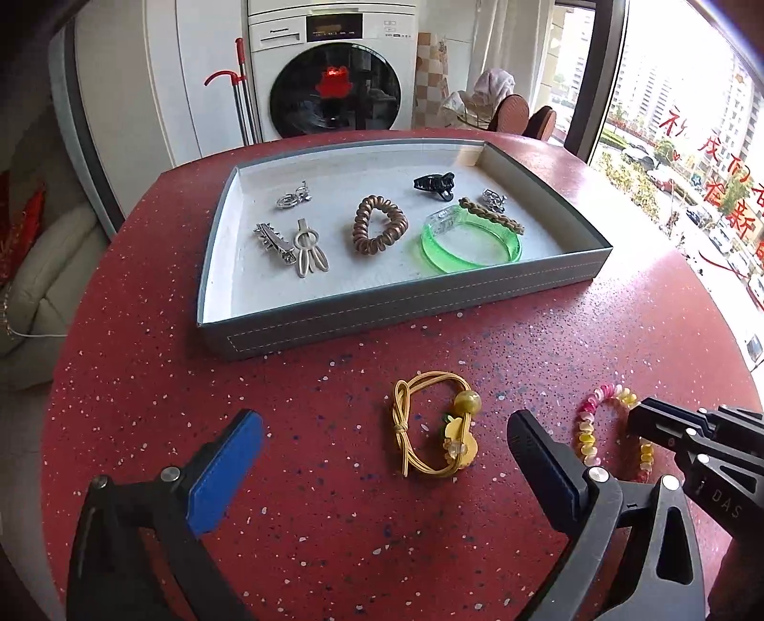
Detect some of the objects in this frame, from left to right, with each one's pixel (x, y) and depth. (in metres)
- gray tray: [250, 303], 0.177 m
- silver hair clip: [271, 240], 0.201 m
- silver hair clip: [289, 200], 0.239 m
- silver hair clip: [306, 239], 0.207 m
- brown spiral hair tie: [398, 225], 0.194 m
- green bangle: [436, 224], 0.207 m
- black claw clip: [442, 185], 0.240 m
- yellow hair tie: [460, 445], 0.118 m
- brown spiral hair tie: [473, 208], 0.195 m
- silver hair clip: [492, 200], 0.247 m
- brown chair: [511, 116], 0.640 m
- brown chair: [541, 125], 0.665 m
- beaded bracelet: [622, 395], 0.141 m

